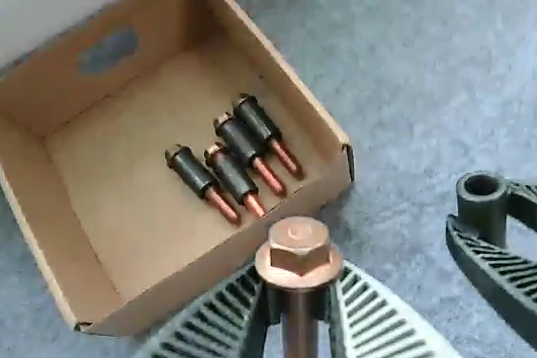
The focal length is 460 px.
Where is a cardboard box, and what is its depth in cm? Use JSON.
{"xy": [86, 115], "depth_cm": 33.9}
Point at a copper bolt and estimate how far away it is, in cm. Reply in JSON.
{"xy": [297, 260], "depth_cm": 11.0}
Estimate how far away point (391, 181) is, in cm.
31.5
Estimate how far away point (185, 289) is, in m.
0.27
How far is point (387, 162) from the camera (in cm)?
31.9
